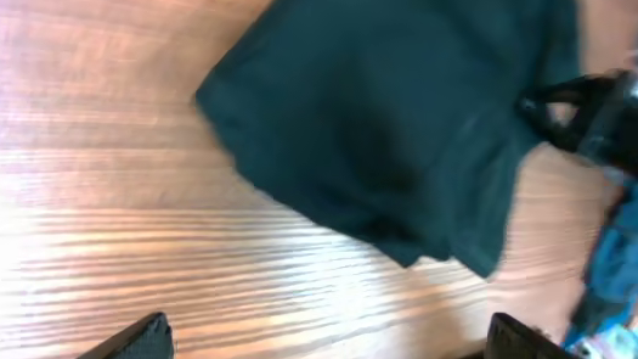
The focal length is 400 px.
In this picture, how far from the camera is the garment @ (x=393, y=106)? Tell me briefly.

Roughly 30.2 cm from the viewpoint.

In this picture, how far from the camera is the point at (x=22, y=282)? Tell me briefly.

Roughly 22.5 cm from the viewpoint.

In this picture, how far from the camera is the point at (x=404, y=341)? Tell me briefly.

Roughly 42.3 cm from the viewpoint.

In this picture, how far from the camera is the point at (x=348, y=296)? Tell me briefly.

Roughly 35.6 cm from the viewpoint.

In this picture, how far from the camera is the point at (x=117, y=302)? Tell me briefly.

Roughly 25.5 cm from the viewpoint.

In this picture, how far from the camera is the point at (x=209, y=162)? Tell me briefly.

Roughly 25.5 cm from the viewpoint.

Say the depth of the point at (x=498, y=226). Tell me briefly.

Around 41.9 cm.

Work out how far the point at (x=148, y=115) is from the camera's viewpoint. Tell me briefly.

Approximately 22.9 cm.

